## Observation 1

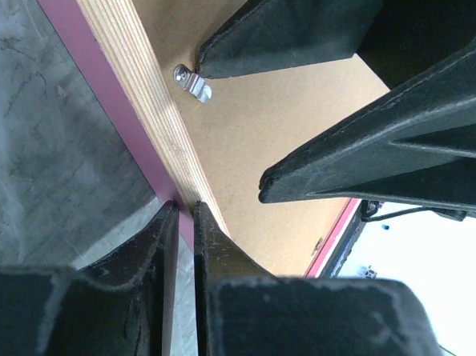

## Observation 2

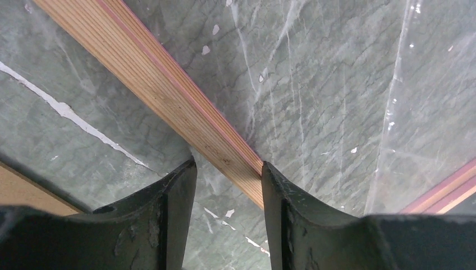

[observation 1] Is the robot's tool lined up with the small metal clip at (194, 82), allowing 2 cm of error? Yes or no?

No

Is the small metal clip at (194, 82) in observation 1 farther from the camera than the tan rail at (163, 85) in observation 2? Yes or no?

Yes

